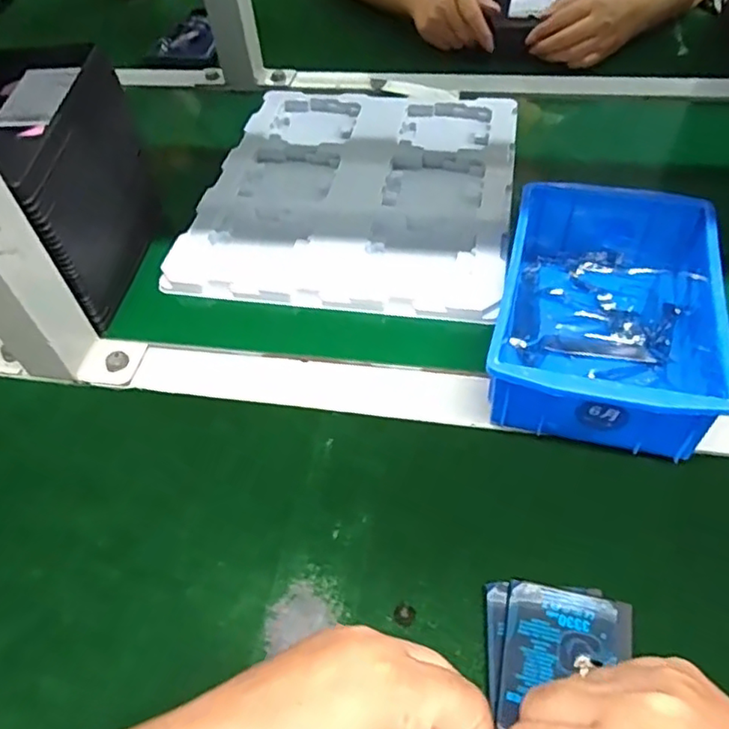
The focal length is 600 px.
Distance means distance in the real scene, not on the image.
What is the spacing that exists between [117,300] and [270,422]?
0.597 feet

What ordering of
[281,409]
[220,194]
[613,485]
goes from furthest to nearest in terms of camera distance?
[220,194] → [281,409] → [613,485]

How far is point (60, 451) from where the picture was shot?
1.311ft

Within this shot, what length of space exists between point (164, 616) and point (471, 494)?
0.609ft

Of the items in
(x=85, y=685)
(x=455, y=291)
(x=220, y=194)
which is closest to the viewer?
(x=85, y=685)

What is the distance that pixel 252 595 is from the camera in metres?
0.33

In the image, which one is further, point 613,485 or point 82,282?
point 82,282

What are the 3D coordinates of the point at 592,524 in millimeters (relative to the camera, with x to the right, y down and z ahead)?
(132, 93, 347)

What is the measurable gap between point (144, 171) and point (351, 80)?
1.045 feet

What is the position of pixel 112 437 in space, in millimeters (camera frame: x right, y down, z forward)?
(-170, 50, 403)

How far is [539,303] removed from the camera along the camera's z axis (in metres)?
0.45

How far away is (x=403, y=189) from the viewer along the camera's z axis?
22.06 inches

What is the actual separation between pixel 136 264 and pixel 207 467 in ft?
0.70

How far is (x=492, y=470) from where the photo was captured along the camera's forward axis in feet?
1.22

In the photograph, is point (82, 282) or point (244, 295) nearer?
point (82, 282)

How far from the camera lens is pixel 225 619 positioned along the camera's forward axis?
1.051ft

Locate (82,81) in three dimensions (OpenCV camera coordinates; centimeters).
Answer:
(-20.0, -20.0, 42.5)

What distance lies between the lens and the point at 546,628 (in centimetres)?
29.8

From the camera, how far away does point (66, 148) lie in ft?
1.33

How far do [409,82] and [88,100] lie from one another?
1.289 feet

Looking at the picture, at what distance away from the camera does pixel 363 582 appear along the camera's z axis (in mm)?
329

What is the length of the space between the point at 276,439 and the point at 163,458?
0.07 meters

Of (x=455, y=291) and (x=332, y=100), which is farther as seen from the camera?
(x=332, y=100)
